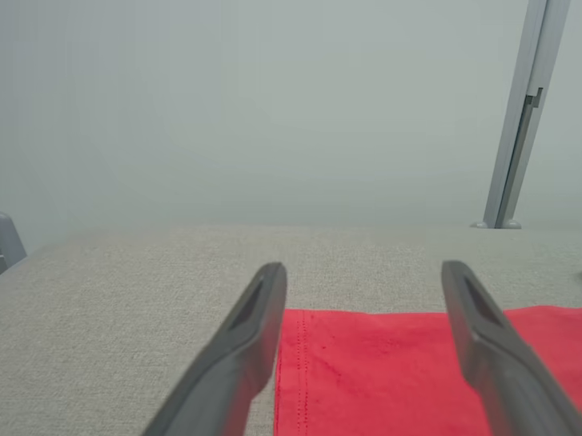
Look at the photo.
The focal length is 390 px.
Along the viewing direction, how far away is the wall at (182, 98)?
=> Roughly 72.5 centimetres
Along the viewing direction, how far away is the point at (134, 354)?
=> Roughly 30.1 centimetres
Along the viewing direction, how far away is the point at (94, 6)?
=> Roughly 68.1 centimetres
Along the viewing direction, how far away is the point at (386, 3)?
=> Roughly 62.0 centimetres
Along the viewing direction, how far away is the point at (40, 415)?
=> Roughly 26.2 centimetres
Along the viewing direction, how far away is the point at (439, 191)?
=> Roughly 72.8 centimetres
